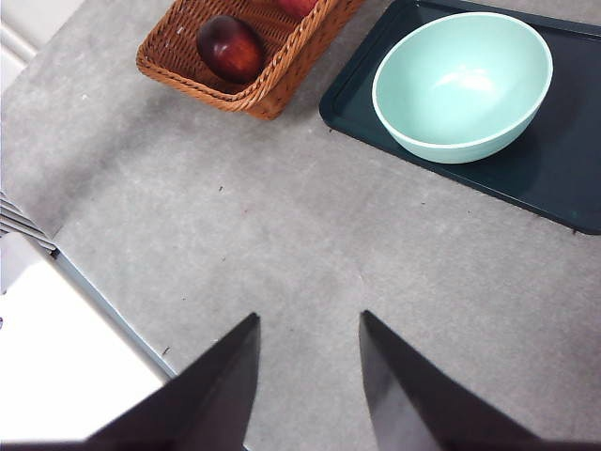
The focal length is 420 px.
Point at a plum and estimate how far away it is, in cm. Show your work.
Location: (230, 48)
Edges: (210, 70), (252, 28)
Apparent size = √((252 - 210)² + (70 - 28)²) = 59 px
Real size ≈ 5.9 cm
Distance from the camera = focal length · real size / apparent size = 420 · 5.9 / 59 = 42.0 cm
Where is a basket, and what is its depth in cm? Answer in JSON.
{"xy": [264, 89], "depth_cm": 36.4}
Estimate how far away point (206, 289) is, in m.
0.38
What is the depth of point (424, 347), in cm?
29.1
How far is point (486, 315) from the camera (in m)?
0.29
